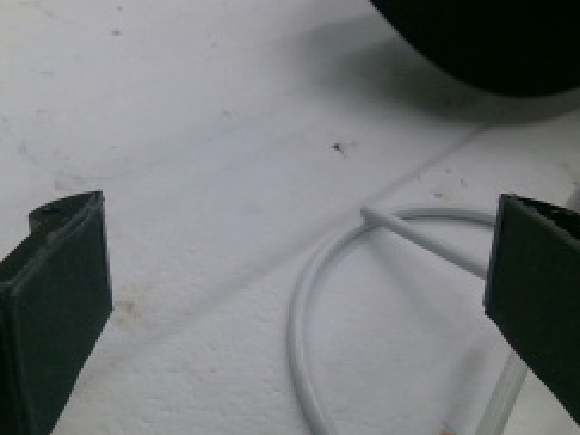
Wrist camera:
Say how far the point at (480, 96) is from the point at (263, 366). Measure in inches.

8.7

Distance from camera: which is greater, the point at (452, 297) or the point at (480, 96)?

point at (480, 96)

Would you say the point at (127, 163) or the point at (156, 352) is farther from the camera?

point at (127, 163)

